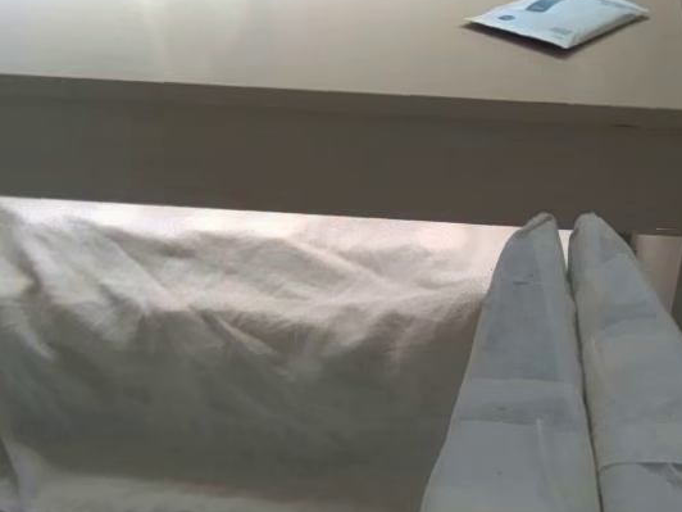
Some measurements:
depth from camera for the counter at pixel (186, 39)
Approximately 0.665 meters
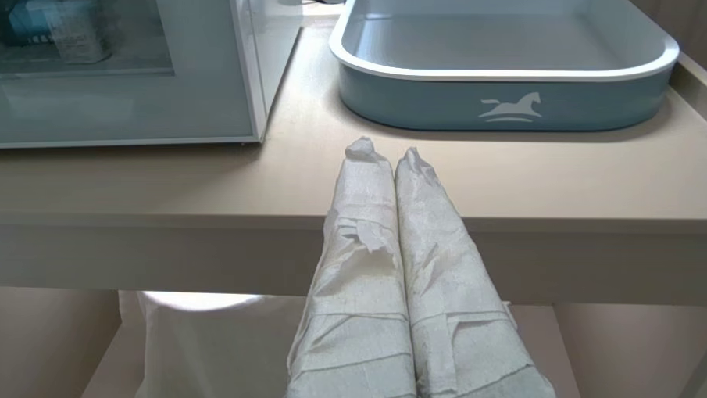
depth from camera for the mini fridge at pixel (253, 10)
Approximately 0.444 meters
